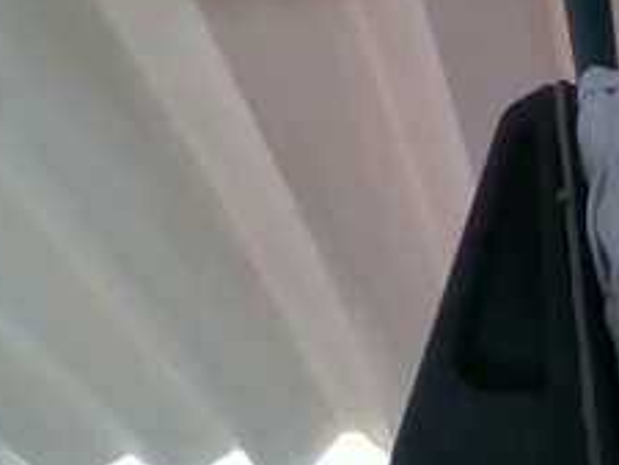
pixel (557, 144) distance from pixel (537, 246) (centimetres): 1.6
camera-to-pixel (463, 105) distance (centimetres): 75.1
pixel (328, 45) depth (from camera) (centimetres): 76.6
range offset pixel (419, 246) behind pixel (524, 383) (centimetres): 87.6
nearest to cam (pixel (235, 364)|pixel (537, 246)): pixel (537, 246)
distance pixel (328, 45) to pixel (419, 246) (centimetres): 27.9
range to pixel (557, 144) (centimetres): 10.9
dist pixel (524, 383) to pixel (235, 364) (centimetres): 107.6
